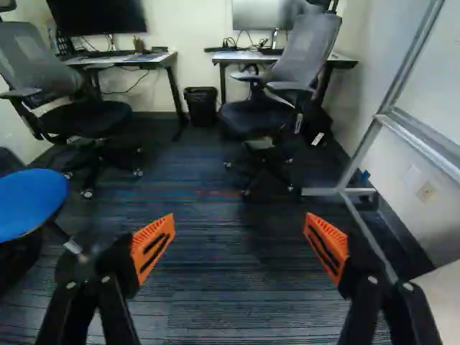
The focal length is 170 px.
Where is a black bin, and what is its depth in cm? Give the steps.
Pixel: (200, 106)
Opposite edges: (200, 87), (200, 126)
Size in pixels = 126 − 87 = 39 px
Actual size ≈ 43.7 cm
Distance from the camera = focal length × actual size / size in pixels = 170 × 43.7 / 39 = 190.5 cm
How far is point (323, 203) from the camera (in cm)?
125.9
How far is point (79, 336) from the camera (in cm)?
8.8
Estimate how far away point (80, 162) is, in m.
1.443
